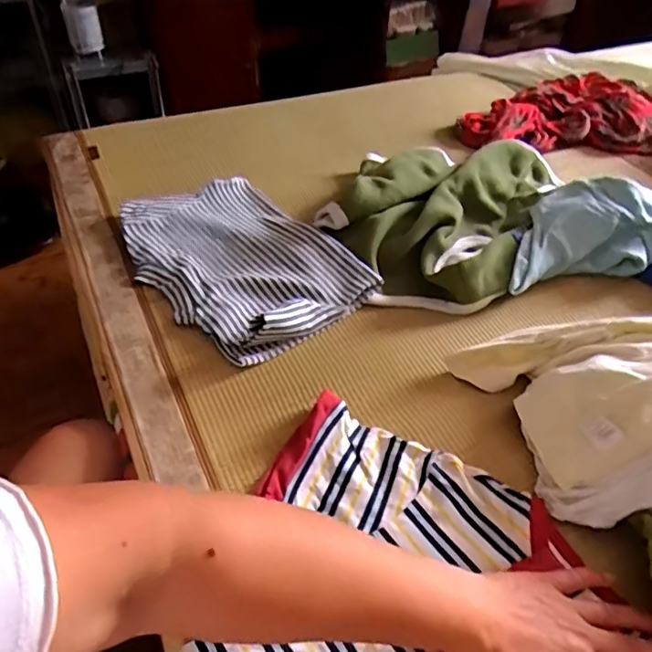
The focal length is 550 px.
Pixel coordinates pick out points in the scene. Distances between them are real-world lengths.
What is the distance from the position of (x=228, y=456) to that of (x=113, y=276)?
283 millimetres

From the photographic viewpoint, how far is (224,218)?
2.409 feet

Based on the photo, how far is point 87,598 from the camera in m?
0.24

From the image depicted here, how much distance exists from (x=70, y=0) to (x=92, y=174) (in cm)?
82.0

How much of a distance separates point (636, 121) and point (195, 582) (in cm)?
101.2

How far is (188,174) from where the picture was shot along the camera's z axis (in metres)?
1.00

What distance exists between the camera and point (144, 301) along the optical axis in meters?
0.63

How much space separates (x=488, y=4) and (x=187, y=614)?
79.00 inches

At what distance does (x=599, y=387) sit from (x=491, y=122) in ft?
1.92

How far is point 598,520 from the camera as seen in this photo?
0.46 metres

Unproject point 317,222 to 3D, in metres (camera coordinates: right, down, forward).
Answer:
(-0.011, -0.135, 0.714)

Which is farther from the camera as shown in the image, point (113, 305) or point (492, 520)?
point (113, 305)

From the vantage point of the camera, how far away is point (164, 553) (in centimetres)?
26.5

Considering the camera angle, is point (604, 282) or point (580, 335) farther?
point (604, 282)

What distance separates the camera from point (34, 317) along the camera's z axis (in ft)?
3.86

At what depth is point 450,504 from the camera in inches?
18.80

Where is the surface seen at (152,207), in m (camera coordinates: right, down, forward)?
(-0.226, -0.154, 0.713)

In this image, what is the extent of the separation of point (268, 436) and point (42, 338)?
0.83 meters

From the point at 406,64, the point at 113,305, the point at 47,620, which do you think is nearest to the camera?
the point at 47,620

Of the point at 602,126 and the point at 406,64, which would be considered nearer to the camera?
the point at 602,126

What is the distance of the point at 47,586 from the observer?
0.737 feet

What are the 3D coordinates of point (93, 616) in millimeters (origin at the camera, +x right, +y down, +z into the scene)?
(-105, 131, 247)

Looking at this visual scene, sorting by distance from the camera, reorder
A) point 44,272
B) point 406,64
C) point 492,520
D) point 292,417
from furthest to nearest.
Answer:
point 406,64 > point 44,272 > point 292,417 > point 492,520
